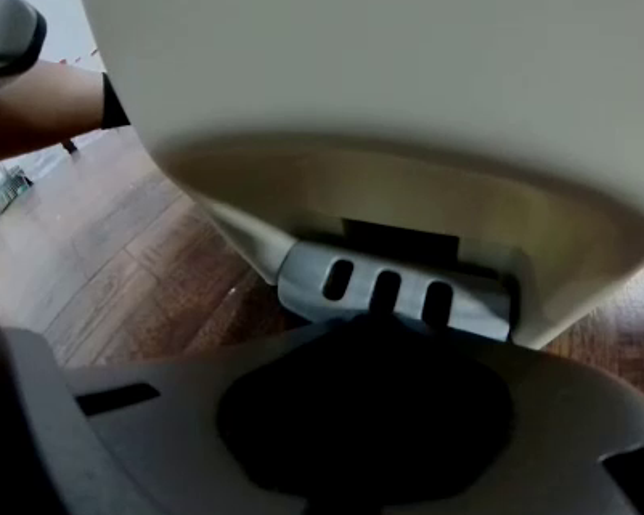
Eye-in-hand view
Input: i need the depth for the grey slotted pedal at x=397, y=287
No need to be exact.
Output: About 11 cm.
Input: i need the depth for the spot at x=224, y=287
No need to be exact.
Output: About 16 cm.
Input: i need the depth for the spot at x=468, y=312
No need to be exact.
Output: About 10 cm.
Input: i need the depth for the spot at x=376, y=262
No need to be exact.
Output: About 11 cm.
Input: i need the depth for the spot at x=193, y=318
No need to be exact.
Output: About 15 cm.
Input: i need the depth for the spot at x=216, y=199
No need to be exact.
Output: About 11 cm.
